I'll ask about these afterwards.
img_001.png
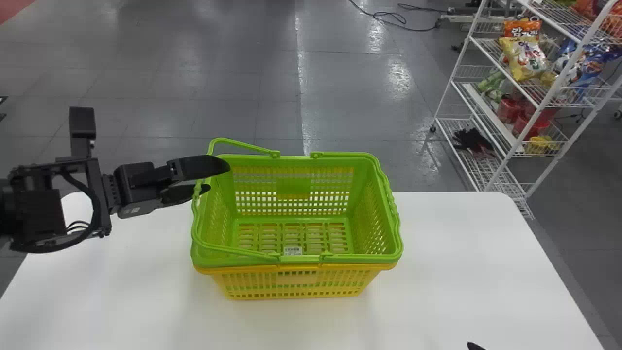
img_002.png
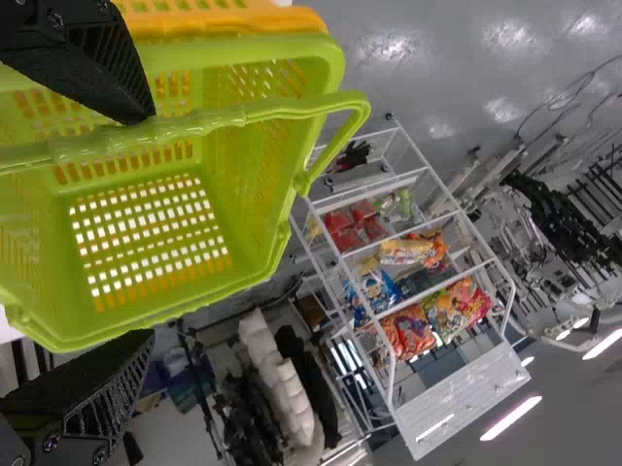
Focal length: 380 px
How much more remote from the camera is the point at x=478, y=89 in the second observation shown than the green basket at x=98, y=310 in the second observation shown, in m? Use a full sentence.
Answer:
From the camera, the point at x=478, y=89 in the second observation shown is more distant than the green basket at x=98, y=310 in the second observation shown by 1.89 m.
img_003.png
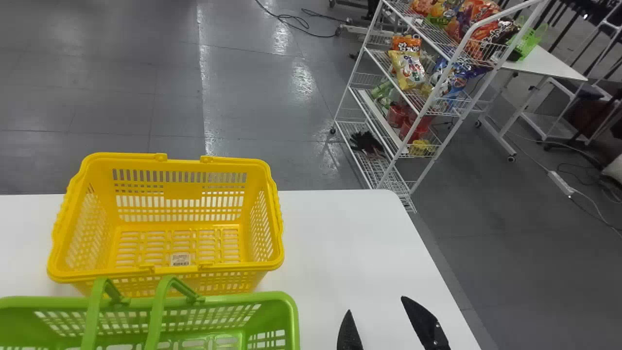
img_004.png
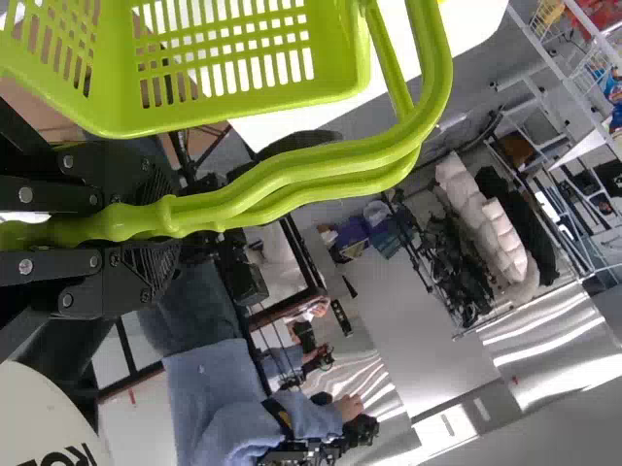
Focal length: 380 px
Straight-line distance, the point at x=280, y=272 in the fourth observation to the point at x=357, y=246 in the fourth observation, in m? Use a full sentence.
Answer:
The Euclidean distance from the point at x=280, y=272 in the fourth observation to the point at x=357, y=246 in the fourth observation measures 2.32 m.
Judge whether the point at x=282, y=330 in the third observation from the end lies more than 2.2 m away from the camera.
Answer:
Yes
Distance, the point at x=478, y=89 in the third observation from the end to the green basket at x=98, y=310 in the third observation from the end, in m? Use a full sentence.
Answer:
From the point at x=478, y=89 in the third observation from the end to the green basket at x=98, y=310 in the third observation from the end it is 2.47 m.
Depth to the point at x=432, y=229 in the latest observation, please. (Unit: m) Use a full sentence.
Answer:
The camera sees the point at x=432, y=229 in the latest observation at a depth of 3.05 m.
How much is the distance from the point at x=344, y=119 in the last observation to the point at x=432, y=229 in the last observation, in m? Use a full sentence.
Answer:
A string stretched from the point at x=344, y=119 in the last observation to the point at x=432, y=229 in the last observation would measure 1.22 m.
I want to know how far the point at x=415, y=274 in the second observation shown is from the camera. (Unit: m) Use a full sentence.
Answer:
Looking through the camera, the point at x=415, y=274 in the second observation shown is about 2.08 m away.
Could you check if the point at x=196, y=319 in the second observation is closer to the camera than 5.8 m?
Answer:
Yes
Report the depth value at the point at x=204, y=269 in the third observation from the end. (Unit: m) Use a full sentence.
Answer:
Looking through the camera, the point at x=204, y=269 in the third observation from the end is about 0.48 m away.
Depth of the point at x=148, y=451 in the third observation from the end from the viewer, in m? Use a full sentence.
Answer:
Looking through the camera, the point at x=148, y=451 in the third observation from the end is about 4.21 m away.
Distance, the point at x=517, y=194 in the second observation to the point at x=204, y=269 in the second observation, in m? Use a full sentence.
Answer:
Measured point to point, the point at x=517, y=194 in the second observation and the point at x=204, y=269 in the second observation are 4.22 m apart.
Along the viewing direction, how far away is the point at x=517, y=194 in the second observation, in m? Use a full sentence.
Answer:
The distance between the lens and the point at x=517, y=194 in the second observation is 3.99 m.
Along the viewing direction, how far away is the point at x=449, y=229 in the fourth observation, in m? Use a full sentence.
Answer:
The image puts the point at x=449, y=229 in the fourth observation at a depth of 3.03 m.
